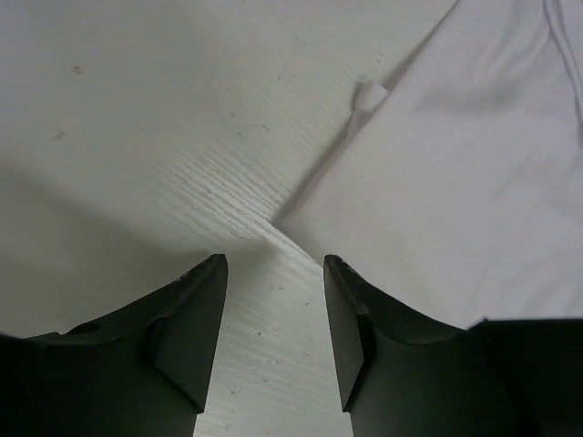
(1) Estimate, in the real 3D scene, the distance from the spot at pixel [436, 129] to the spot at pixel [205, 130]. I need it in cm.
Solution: 14.4
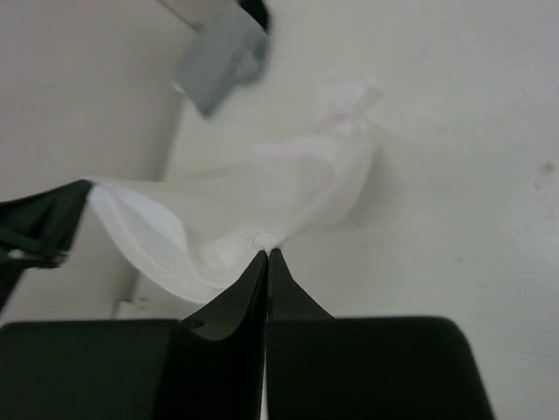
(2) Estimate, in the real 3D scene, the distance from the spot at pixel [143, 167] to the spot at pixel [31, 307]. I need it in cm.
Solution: 37.8
